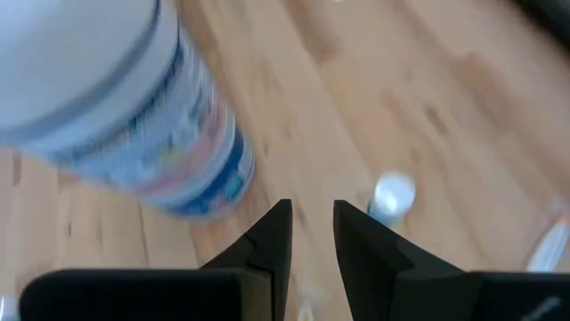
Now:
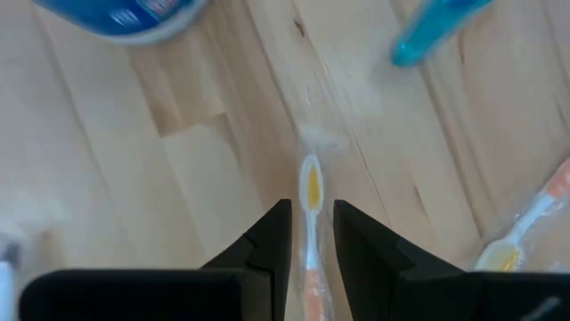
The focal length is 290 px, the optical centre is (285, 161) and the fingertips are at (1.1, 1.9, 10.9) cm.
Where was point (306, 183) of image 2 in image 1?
out of view
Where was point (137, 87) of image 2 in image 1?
[190, 244]
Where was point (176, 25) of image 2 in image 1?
[223, 212]
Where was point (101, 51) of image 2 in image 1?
[173, 229]
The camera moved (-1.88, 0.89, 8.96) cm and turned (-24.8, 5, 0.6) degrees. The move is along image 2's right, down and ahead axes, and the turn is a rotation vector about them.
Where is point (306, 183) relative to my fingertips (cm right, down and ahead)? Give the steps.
Same point in image 1: out of view, so can't triangulate
Depth ≈ 16.8 cm
Right of the camera = (x - centre x) × depth / focal length = (306 - 285) × 16.8 / 290 = 1.2 cm
Down from the camera = (y - centre y) × depth / focal length = (183 - 161) × 16.8 / 290 = 1.3 cm
Offset = (right, down, depth) - fingertips = (1.2, 1.3, 16.8) - (1.1, 1.9, 10.9) = (0.1, -0.6, 5.9) cm
Is that point where the fingertips would close? no
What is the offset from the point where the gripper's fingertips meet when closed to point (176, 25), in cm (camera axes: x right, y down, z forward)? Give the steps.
Same point in image 1: (223, 212)
Lens distortion: small
Corrected for the turn = (223, 212) rotated by (24.8, -5, -0.6) degrees = (194, 85)
Disparity in y = 85 - 25 = 60 px
Pixels from centre = 85 - 161 = -76 px
Depth = (focal length × move down - pixels from centre × move ahead) / disparity = (290 × 0.89 - (-76) × 8.96) / 60 = (258.1 - (-680.96)) / 60 = 939.06 / 60 = 15.7 cm
Right of the camera = (x - centre x) × depth / focal length = (176 - 285) × 15.7 / 290 = -5.9 cm
Down from the camera = (y - centre y) × depth / focal length = (25 - 161) × 15.7 / 290 = -7.4 cm
Offset = (right, down, depth) - fingertips = (-5.9, -7.4, 15.7) - (1.1, 1.9, 10.9) = (-7.0, -9.3, 4.8) cm
Is that point where the fingertips would close? no
